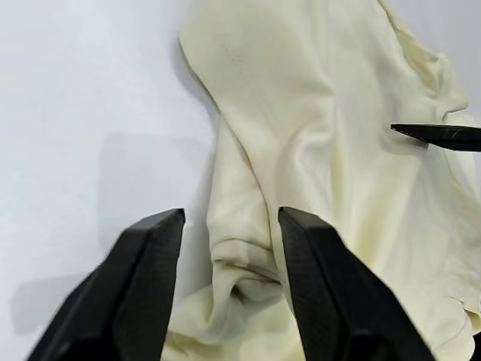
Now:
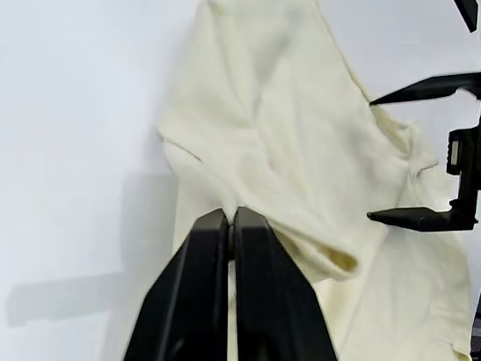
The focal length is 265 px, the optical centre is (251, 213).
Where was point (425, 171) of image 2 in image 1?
[451, 114]
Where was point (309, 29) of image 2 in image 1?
out of view
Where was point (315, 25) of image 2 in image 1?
out of view
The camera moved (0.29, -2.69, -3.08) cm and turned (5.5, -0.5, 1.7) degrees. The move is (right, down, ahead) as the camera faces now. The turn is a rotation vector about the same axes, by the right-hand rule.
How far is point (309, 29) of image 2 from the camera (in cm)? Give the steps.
Same point in image 1: out of view, so can't triangulate
Depth ~ 22.9 cm
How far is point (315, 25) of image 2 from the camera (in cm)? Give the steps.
Same point in image 1: out of view, so can't triangulate
Depth ~ 23.5 cm
